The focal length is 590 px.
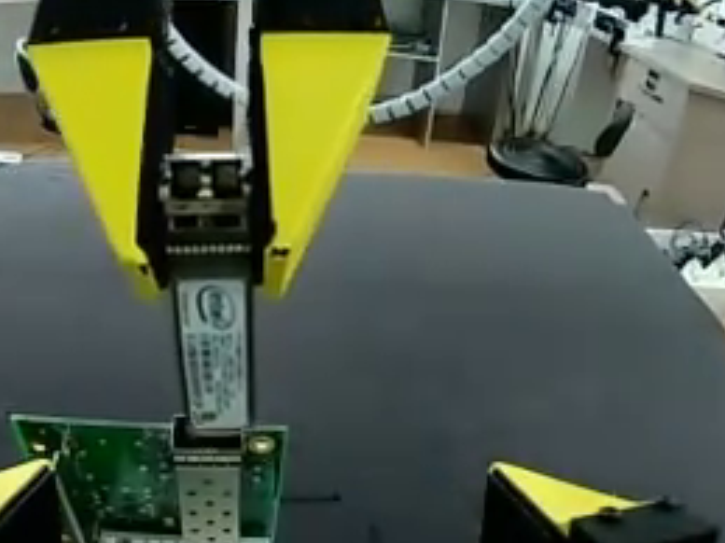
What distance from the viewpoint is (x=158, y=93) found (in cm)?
11.3

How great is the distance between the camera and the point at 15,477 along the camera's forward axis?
0.287 ft

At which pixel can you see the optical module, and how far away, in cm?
(211, 323), 11.5 cm

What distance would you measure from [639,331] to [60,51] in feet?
1.469

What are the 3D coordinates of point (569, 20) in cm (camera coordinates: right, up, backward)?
(84.6, 96.4, -207.6)

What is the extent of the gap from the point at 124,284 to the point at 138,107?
1.039 ft

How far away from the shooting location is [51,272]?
0.392 metres

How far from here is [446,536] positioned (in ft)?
0.900

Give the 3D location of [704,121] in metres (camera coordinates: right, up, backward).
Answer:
(1.119, 0.461, -1.628)

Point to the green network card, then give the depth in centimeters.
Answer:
(174, 522), 14.4 centimeters

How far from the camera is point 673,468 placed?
0.325m

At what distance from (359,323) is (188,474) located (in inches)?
10.91

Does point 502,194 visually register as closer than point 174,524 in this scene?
No

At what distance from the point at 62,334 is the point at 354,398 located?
19.1cm

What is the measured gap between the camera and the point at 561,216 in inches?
22.66

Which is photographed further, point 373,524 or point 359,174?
point 359,174

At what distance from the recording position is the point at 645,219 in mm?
1811

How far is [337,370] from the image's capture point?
1.184 ft

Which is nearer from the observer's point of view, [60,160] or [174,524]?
[174,524]
